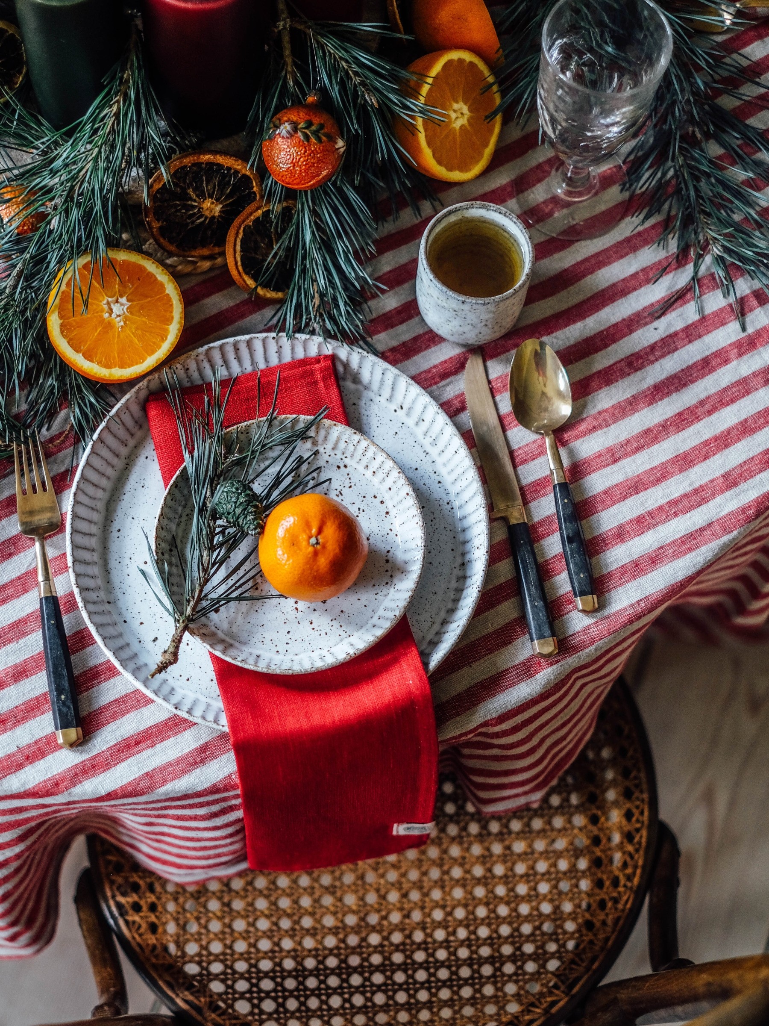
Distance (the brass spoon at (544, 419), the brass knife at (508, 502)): 0.07 meters
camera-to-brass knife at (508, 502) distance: 0.84 meters
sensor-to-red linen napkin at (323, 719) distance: 0.78 meters
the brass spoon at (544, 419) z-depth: 0.85 meters
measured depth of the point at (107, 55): 0.76 meters
